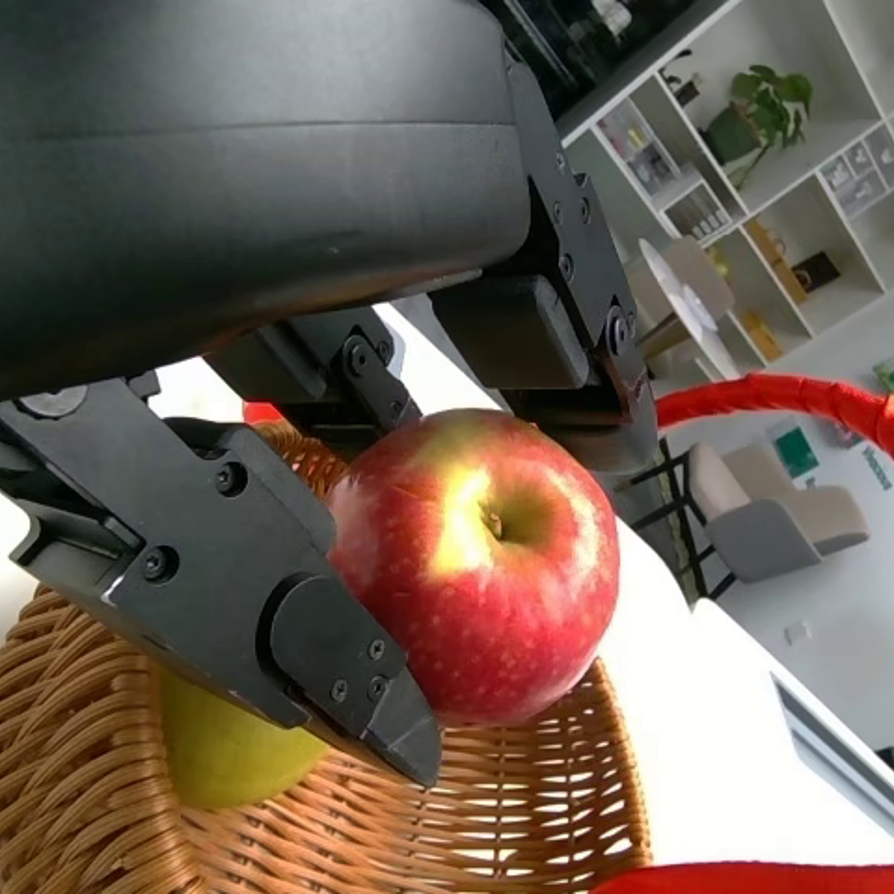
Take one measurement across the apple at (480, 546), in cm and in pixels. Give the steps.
Physical size ~ 6.2 cm
Opposite edges: (398, 429), (575, 682)
Apparent size = sqrt((575 - 398)**2 + (682 - 429)**2) = 309 px
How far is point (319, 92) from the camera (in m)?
0.07
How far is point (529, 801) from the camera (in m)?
0.26
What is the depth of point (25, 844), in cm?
12.3
